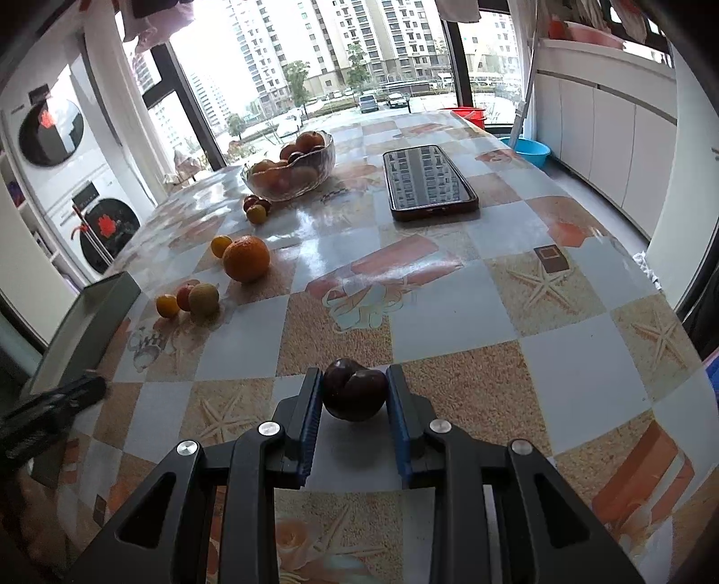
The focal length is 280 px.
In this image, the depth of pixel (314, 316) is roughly 0.171 m.
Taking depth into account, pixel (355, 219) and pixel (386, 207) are 0.031 m apart.
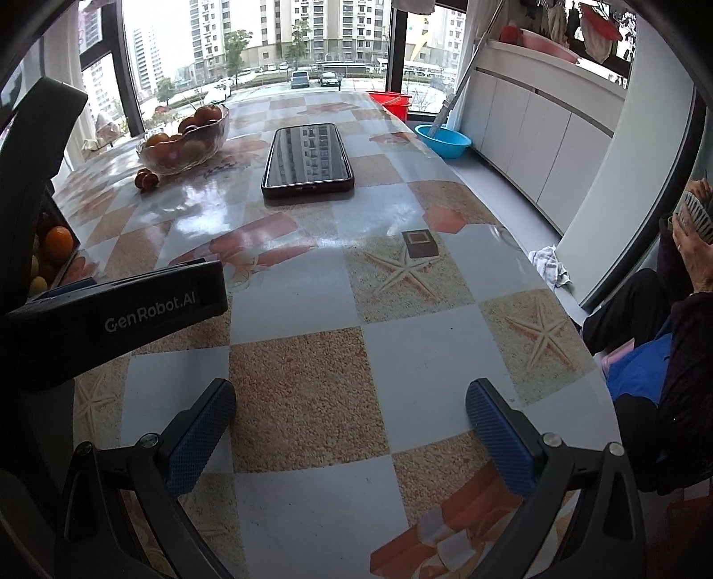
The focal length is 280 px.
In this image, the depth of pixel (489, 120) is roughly 1.202 m.
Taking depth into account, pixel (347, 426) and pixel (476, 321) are 0.084 m apart.
